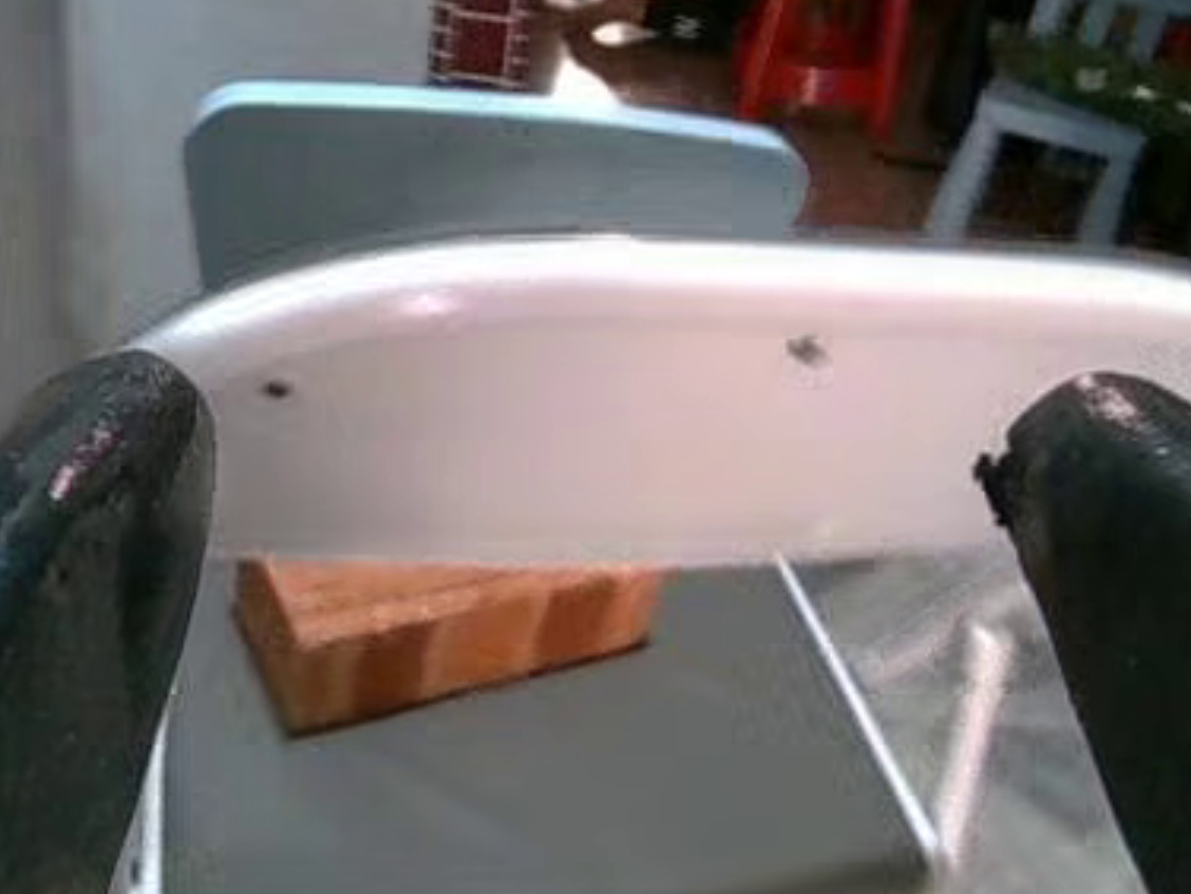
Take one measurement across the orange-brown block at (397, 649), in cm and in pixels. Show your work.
True size ~ 19.8 cm
Edges: (247, 645), (618, 655)
Apparent size = sqrt((618 - 247)**2 + (655 - 645)**2) = 371 px
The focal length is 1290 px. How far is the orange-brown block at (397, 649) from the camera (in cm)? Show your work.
Depth = focal length * true size / apparent size = 1290 * 19.8 / 371 = 68.8 cm
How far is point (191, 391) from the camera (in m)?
0.10
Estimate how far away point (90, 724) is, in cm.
7.5
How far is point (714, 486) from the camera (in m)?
0.42
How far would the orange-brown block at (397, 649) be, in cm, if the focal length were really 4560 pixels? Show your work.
Depth = focal length * true size / apparent size = 4560 * 19.8 / 371 = 243.4 cm
